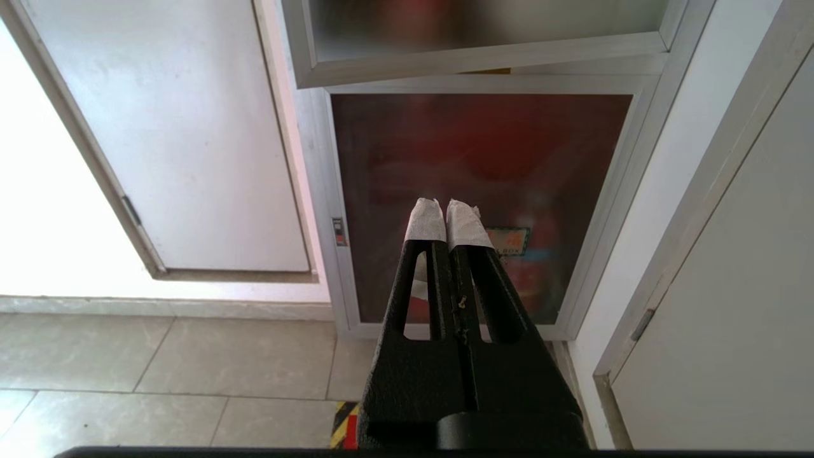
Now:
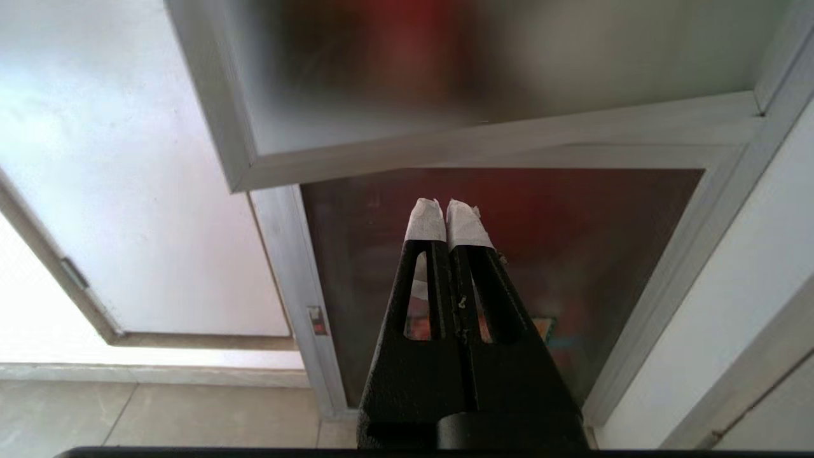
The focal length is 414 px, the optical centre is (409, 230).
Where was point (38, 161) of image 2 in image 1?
[113, 107]
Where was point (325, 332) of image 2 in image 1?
[345, 243]
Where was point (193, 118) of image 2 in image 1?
[242, 70]
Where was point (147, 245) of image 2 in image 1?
[194, 184]
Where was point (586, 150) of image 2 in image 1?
[544, 79]
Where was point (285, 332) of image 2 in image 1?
[305, 268]
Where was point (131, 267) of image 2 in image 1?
[179, 205]
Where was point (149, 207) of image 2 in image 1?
[199, 149]
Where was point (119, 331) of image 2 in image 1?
[162, 267]
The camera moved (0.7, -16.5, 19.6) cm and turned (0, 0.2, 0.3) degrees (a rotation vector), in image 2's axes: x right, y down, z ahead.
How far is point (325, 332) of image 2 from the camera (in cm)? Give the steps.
Same point in image 1: (345, 243)
Lens distortion: small
Without the rotation = (345, 243) rotated by (0, -0.2, -0.3) degrees = (344, 243)
Disparity in y = 243 - 332 = -89 px
Pixels from centre = 243 - 230 = 13 px
Depth = (focal length × move down - pixels from centre × move ahead) / disparity = (414 × (-16.5) - 13 × 19.6) / (-89) = (-6831 - 254.8) / (-89) = -7085.8 / (-89) = 79.6 cm
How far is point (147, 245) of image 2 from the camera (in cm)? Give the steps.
Same point in image 1: (194, 184)
Lens distortion: small
Without the rotation = (194, 184) rotated by (0, -0.2, -0.3) degrees = (192, 185)
Disparity in y = 185 - 245 = -60 px
Pixels from centre = 185 - 230 = -45 px
Depth = (focal length × move down - pixels from centre × move ahead) / disparity = (414 × (-16.5) - (-45) × 19.6) / (-60) = (-6831 - (-882)) / (-60) = -5949 / (-60) = 99.2 cm
